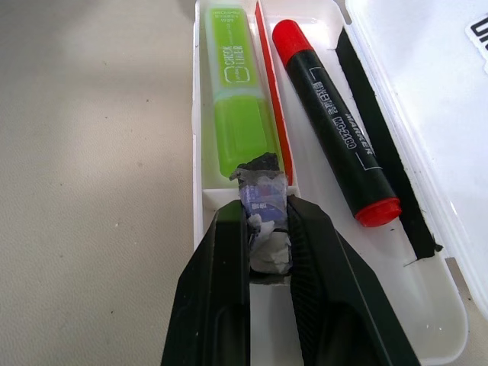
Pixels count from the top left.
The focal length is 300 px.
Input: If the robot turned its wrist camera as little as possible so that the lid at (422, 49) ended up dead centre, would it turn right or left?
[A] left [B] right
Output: B
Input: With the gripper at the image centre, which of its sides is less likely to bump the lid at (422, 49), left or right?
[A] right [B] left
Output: B
